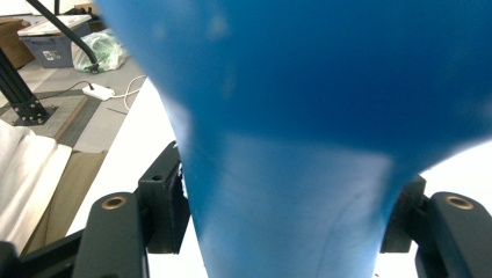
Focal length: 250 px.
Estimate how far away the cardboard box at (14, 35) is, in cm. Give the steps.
Physical size: about 36.9 cm
Edges: (12, 18), (19, 67)
Size in the image = sqrt((19 - 12)^2 + (67 - 18)^2) = 49 px
Depth = focal length * physical size / size in the image = 250 * 36.9 / 49 = 188.3 cm
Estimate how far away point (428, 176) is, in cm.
18.6
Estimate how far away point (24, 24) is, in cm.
196.5
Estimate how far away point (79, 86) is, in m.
1.701
